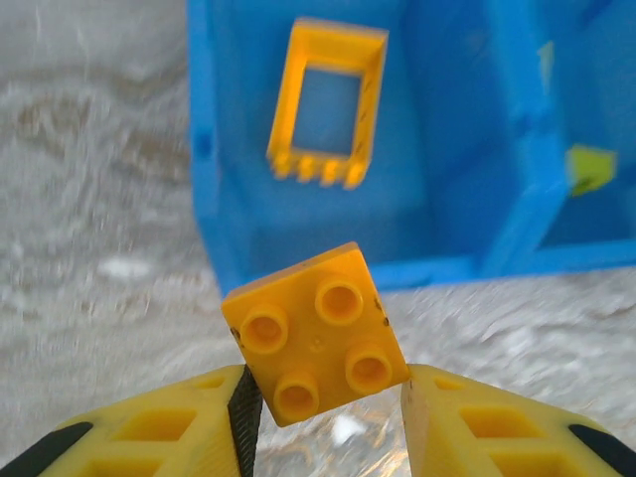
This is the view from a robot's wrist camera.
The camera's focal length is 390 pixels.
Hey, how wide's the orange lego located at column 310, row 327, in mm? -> 31
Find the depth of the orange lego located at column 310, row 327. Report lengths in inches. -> 3
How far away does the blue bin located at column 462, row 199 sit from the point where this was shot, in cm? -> 23
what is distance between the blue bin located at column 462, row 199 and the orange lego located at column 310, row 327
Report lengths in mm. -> 173
